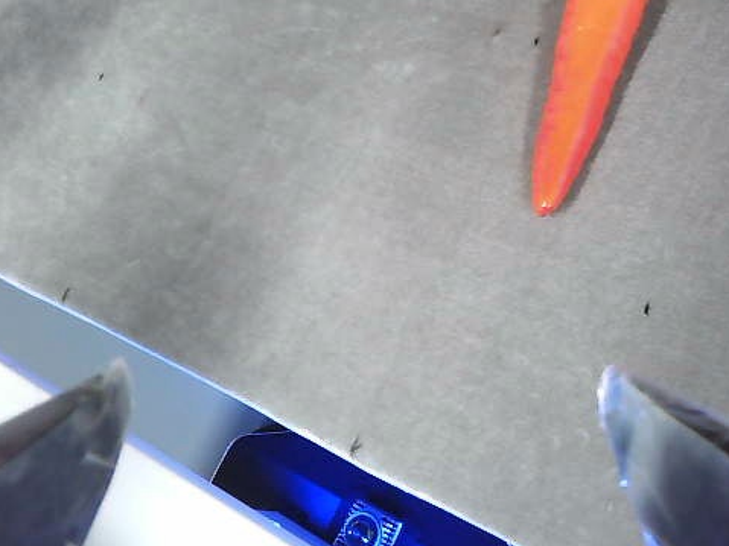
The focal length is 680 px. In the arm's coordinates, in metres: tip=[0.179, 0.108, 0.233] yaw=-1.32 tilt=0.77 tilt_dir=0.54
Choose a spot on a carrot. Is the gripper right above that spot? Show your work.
Carrot: at (589, 82)
Where the gripper would land: (489, 462)
Error right in the picture: about 0.064 m
Error up in the picture: about 0.182 m
Picture right, in the arm's axes = (cos(yaw), sin(yaw)) = (cos(-1.32), sin(-1.32)) = (0.248, -0.969)
Picture up, in the arm's axes = (-sin(yaw), cos(yaw)) = (0.969, 0.248)
Move = error right * picture right + error up * picture up = 0.064 * (0.248, -0.969) + 0.182 * (0.969, 0.248) = (0.192, -0.017) m
New position = tip + move = (0.179, 0.108) + (0.192, -0.017) = (0.371, 0.091) m
Distance to move = sqrt(0.192^2 + (-0.017)^2) = 0.193 m
Lined up (within 0.02 m)? 0.193 >= 0.02, so no
